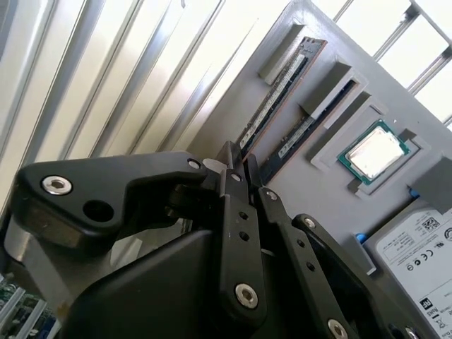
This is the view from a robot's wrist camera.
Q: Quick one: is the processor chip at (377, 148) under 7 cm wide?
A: Yes.
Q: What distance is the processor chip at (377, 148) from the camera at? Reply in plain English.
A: Maybe 19.1 cm.
